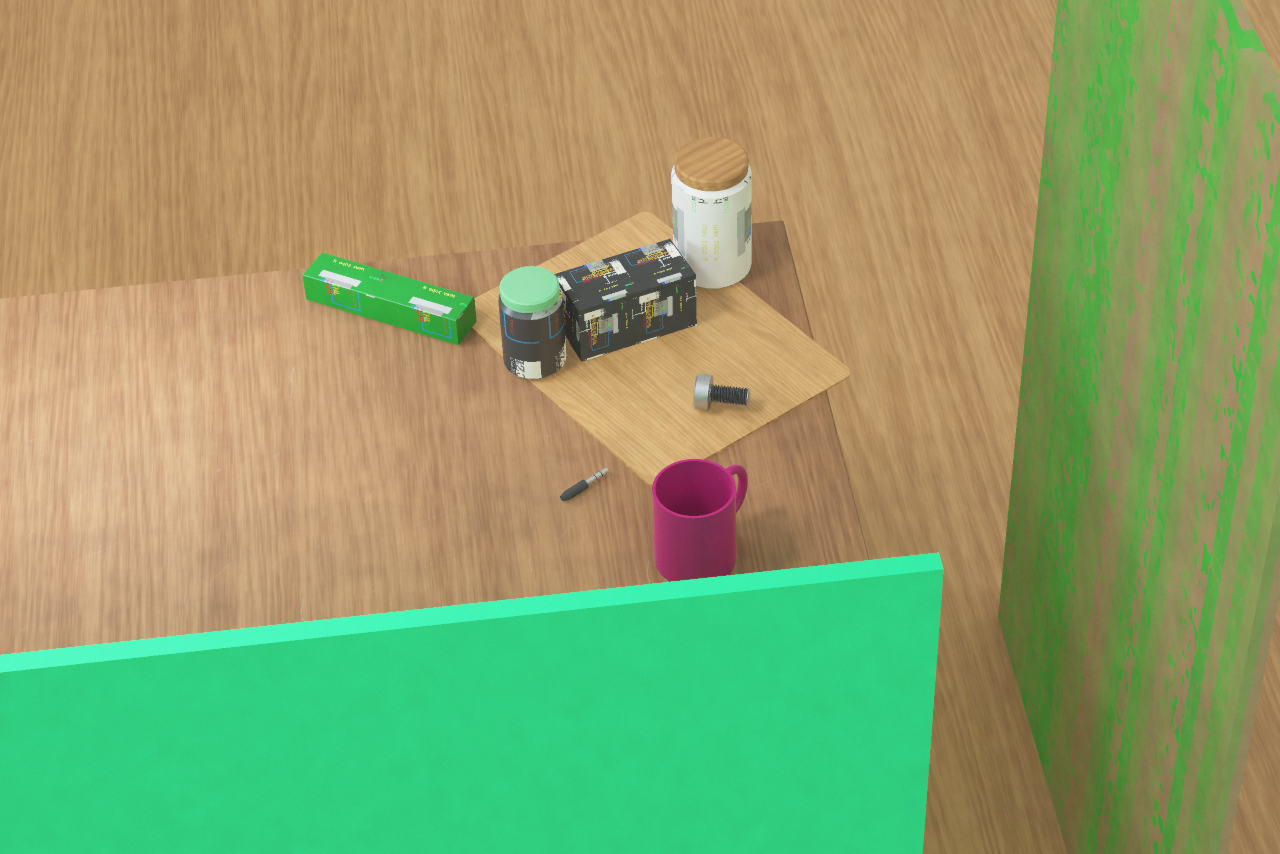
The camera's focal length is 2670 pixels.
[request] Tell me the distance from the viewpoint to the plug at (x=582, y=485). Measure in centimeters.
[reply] Roughly 272 cm.
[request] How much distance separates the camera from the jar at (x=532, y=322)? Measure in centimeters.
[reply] Roughly 279 cm.
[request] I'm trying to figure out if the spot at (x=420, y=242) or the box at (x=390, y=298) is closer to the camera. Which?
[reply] The box at (x=390, y=298).
